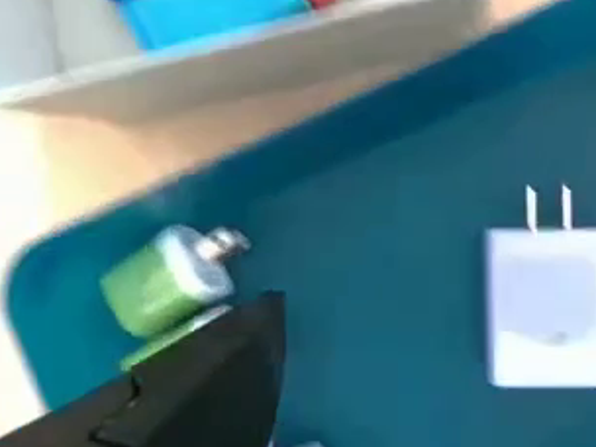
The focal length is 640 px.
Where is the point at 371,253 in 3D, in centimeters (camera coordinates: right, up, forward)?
(3.0, -1.2, 25.1)

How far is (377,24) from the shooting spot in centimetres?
19.0

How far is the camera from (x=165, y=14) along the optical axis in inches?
9.31

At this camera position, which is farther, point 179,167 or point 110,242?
point 179,167

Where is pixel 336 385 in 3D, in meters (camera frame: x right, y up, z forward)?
(0.016, -0.064, 0.253)

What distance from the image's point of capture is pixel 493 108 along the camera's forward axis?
24.0 centimetres

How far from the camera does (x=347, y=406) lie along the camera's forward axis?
0.826ft

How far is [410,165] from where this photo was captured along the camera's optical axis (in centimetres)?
24.7

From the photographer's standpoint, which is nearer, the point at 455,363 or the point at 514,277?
the point at 514,277

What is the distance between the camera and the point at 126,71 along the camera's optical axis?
7.62 inches

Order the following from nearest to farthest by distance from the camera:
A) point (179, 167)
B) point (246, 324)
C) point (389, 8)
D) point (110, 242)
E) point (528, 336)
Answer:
point (246, 324)
point (389, 8)
point (528, 336)
point (110, 242)
point (179, 167)

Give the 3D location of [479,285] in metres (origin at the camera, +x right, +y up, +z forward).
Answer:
(0.070, -0.024, 0.240)

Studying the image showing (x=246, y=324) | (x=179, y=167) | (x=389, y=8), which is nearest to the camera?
(x=246, y=324)

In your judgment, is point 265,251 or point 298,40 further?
point 265,251

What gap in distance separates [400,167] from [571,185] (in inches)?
2.62

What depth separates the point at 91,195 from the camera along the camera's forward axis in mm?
281

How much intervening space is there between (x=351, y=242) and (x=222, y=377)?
17.7cm

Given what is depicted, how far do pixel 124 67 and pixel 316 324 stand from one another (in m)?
0.121

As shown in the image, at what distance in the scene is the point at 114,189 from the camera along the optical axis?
0.913 feet

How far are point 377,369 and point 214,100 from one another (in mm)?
125

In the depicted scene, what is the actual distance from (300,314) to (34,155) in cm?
13.2

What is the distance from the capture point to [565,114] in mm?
234

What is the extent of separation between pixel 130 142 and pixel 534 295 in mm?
174
